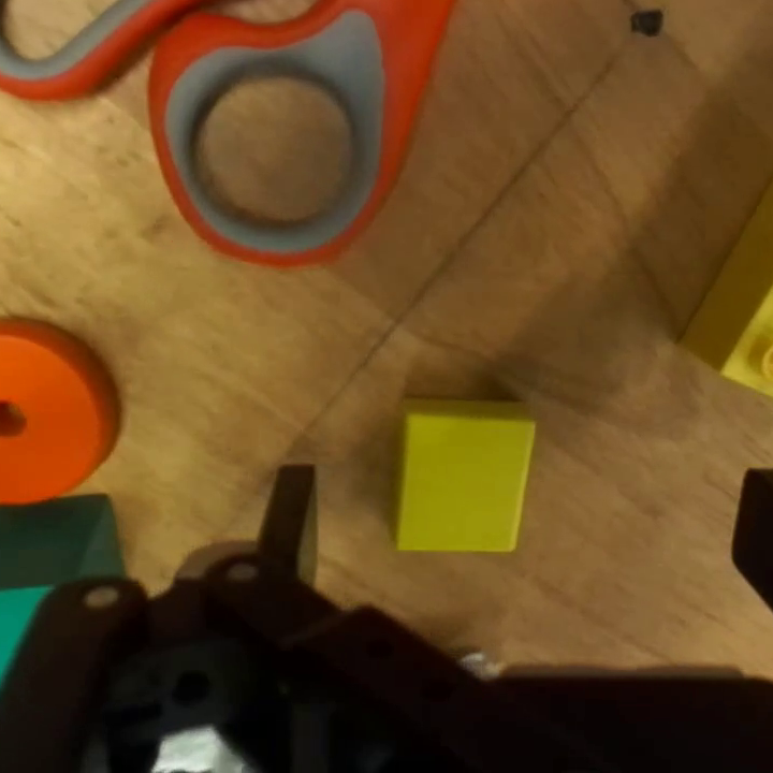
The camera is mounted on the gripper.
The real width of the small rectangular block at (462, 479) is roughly 2.8 cm.
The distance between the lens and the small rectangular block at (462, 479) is 16.9 cm.
